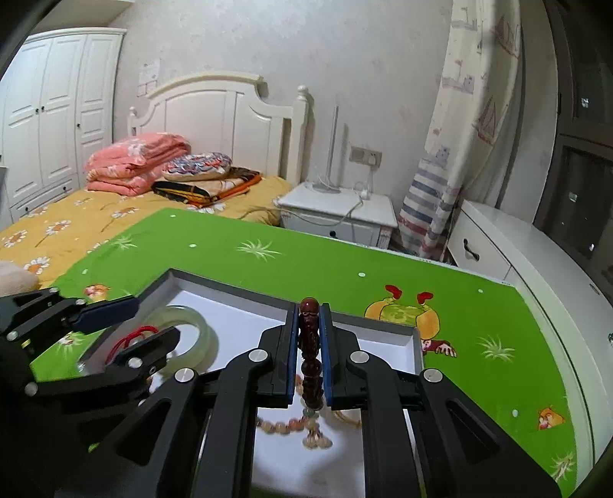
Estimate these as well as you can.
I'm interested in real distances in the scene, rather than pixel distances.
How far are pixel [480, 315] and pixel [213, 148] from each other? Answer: About 156.7 centimetres.
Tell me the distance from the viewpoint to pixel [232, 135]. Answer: 126.7 centimetres or so.
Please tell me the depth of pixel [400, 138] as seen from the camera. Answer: Close to 109.4 centimetres.
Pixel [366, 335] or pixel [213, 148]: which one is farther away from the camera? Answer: Pixel [213, 148], by depth.
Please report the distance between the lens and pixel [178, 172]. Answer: Depth: 94.8 centimetres.
